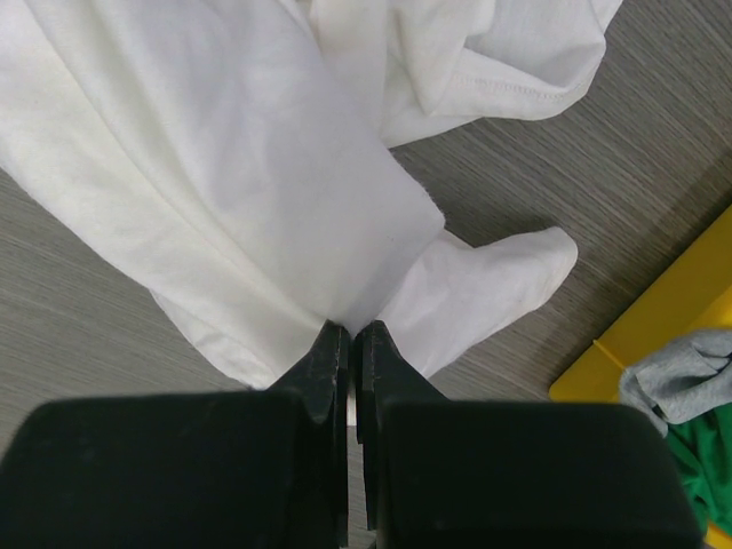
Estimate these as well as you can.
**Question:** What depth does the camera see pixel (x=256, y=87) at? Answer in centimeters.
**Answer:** 14.5 centimeters.

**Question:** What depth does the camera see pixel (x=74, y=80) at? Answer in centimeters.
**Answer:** 14.8 centimeters.

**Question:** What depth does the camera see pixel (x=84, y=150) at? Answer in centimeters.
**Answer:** 15.3 centimeters.

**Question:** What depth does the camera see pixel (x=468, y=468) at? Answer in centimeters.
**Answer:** 3.1 centimeters.

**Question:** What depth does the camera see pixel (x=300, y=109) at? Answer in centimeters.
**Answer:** 14.6 centimeters.

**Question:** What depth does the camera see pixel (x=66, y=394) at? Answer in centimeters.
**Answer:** 25.5 centimeters.

